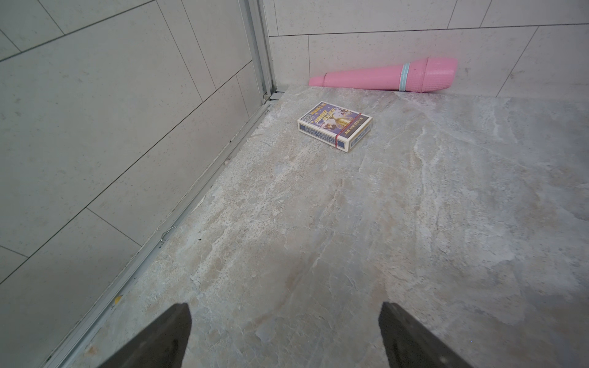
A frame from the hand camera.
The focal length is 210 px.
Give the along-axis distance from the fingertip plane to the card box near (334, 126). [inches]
Approximately 8.8 inches.

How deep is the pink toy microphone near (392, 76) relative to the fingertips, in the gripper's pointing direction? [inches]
Approx. 12.0 inches.

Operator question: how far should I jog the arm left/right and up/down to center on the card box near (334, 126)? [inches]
Needs 2.6 inches to the right and 1.5 inches up to point at the card box near (334, 126).

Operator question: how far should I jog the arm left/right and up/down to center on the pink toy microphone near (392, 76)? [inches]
The offset is 6.6 inches to the right and 3.8 inches up.

